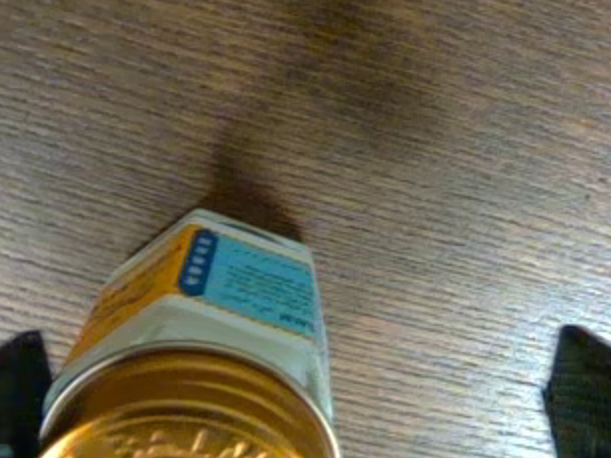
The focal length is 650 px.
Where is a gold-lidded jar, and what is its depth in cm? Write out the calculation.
Pixel: (178, 419)
Edge pixels: (46, 419), (324, 419)
Apparent span = 324 - 46 = 278 px
Physical span ≈ 3.5 cm
Distance = focal length · physical span / apparent span = 650 · 3.5 / 278 = 8.2 cm
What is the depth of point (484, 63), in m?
0.116
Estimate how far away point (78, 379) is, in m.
0.082
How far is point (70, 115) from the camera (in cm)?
11.8
